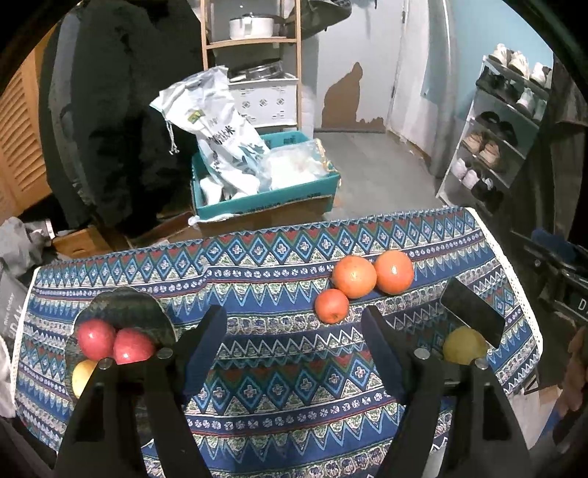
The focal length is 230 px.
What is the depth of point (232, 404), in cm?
20.5
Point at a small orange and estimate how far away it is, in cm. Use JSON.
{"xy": [331, 304], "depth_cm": 27.6}
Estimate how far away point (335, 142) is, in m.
1.44
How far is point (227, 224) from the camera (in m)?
0.51
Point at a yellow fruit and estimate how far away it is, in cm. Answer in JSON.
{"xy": [464, 346], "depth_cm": 21.5}
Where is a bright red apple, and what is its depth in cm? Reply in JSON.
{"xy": [133, 346], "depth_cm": 21.2}
